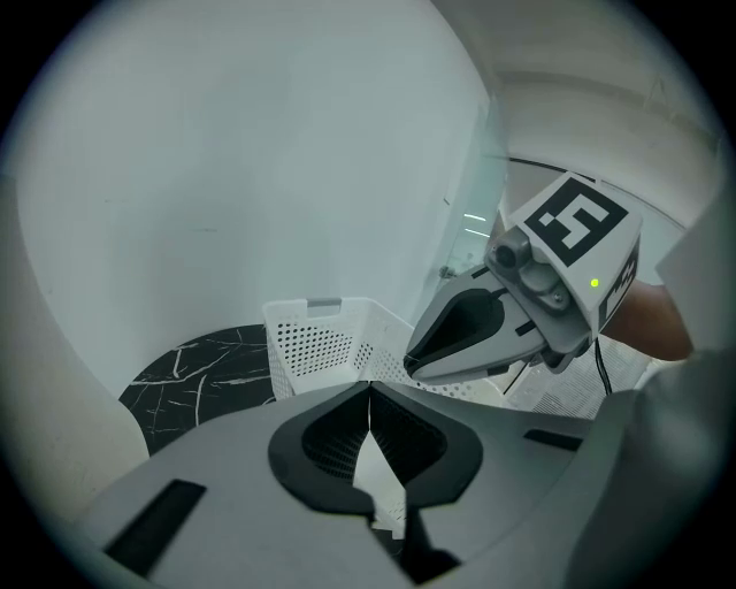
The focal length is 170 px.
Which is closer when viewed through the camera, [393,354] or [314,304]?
[314,304]

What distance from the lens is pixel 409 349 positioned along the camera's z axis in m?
0.148

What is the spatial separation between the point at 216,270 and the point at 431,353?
1.757 feet

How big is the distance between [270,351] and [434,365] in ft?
0.820

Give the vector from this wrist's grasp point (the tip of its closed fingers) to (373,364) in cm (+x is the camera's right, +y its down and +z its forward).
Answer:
(0.3, 12.4, 32.3)

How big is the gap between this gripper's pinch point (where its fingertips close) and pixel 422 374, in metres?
0.039

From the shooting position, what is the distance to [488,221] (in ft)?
4.277

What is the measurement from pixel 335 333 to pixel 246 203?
40.4 centimetres

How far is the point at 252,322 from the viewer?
0.507 meters

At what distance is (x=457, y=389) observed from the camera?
0.275 metres

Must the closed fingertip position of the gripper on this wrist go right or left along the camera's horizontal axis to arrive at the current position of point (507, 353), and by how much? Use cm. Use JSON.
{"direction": "right", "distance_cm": 8.5}

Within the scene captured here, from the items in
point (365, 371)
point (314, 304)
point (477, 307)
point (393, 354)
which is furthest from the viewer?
point (365, 371)

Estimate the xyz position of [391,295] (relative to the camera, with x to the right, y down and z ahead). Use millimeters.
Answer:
(123, -6, 939)

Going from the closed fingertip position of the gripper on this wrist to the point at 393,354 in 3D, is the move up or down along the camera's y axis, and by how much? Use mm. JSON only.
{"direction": "down", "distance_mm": 84}

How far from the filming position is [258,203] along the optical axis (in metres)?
0.379

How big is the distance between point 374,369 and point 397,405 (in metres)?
0.377

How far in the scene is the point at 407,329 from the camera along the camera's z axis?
36.1 centimetres

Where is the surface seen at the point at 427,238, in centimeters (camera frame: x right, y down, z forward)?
(33.0, -32.6, 92.9)

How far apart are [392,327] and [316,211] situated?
413 millimetres

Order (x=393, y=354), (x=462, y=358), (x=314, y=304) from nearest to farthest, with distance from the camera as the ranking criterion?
(x=462, y=358) < (x=314, y=304) < (x=393, y=354)

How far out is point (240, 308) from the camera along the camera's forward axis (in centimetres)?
46.4

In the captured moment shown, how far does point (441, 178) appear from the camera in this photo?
2.579 feet

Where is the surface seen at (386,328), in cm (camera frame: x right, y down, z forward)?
(4.2, 7.6, 40.1)

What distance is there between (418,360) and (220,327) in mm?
580

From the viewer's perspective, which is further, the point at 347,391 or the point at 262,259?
the point at 262,259

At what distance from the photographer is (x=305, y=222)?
1.603ft

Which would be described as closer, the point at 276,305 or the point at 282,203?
the point at 276,305
